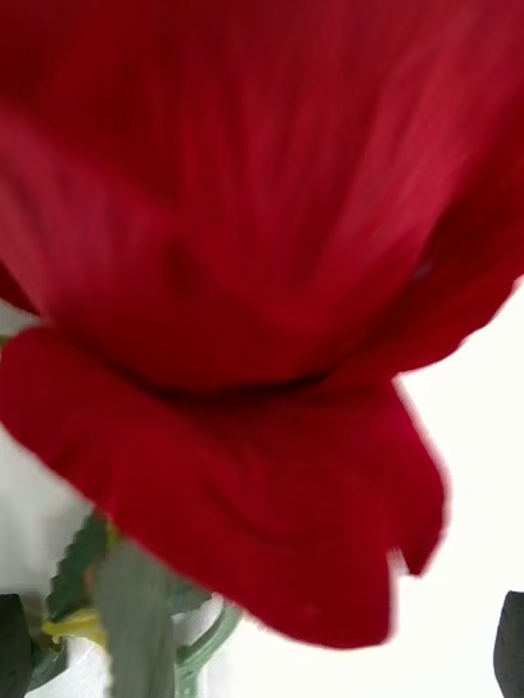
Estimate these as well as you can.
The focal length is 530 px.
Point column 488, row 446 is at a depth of 12 centimetres.
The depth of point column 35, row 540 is 11 centimetres.
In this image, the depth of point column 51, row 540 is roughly 11 centimetres.
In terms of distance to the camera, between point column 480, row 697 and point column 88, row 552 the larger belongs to point column 480, row 697.
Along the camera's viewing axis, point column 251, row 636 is 12 centimetres out.
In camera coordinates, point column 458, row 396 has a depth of 11 centimetres.
